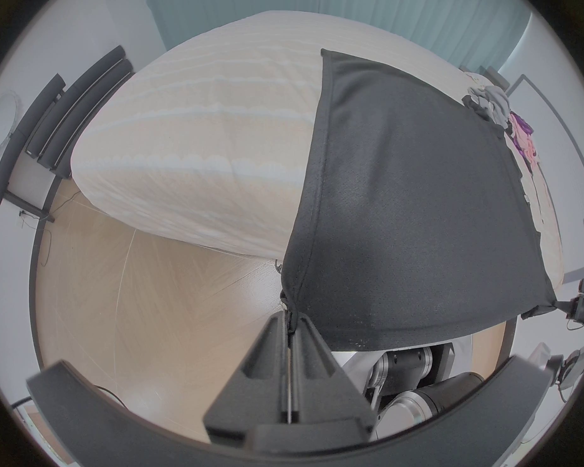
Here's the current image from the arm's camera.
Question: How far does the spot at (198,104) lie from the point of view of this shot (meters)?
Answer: 0.154

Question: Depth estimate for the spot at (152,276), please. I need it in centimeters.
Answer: 49.2

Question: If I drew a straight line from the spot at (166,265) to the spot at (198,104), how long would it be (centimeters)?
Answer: 57.0

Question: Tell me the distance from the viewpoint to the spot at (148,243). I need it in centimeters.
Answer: 52.5

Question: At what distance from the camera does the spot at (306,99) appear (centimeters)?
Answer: 16.2

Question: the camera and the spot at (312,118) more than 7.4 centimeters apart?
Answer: Yes.

